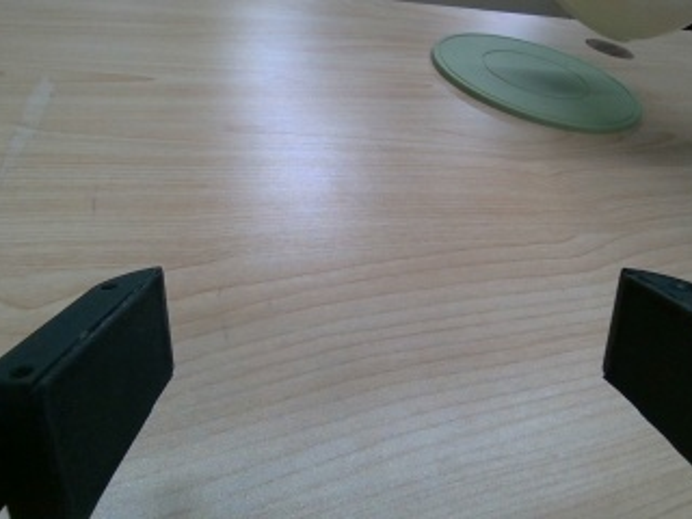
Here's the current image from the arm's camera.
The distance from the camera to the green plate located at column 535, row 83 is 340 millimeters.
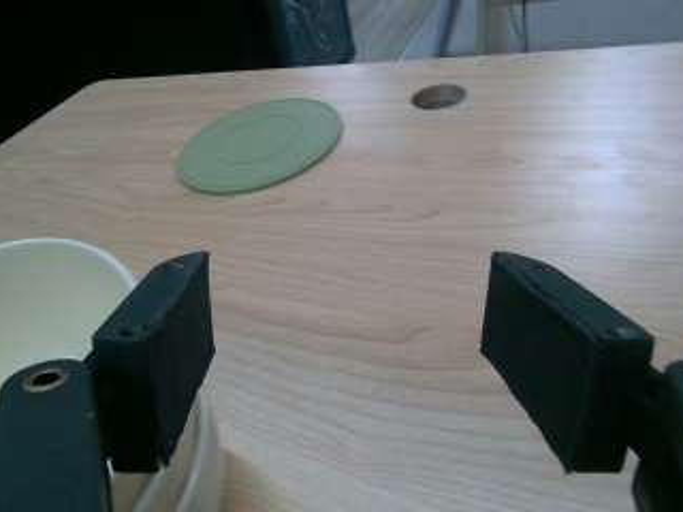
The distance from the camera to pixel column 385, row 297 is 269 millimeters.
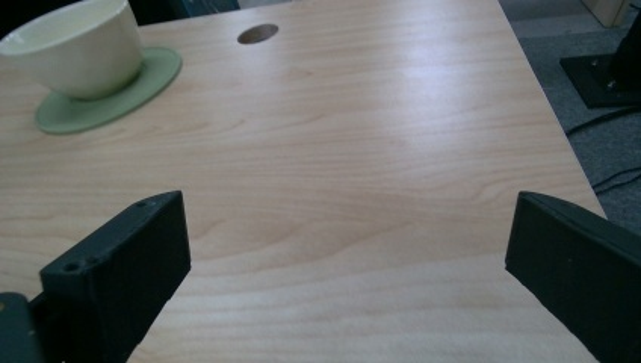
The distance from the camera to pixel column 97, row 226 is 214 millimeters.
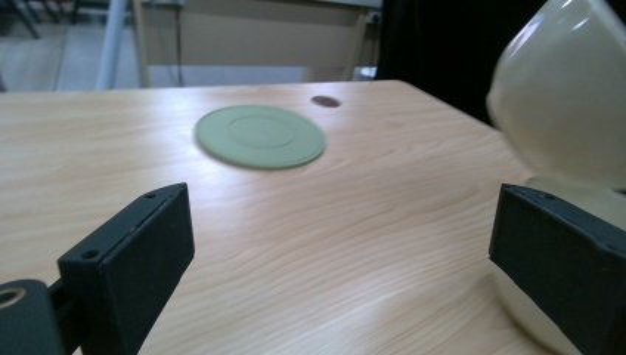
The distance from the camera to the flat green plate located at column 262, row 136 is 387 millimeters.
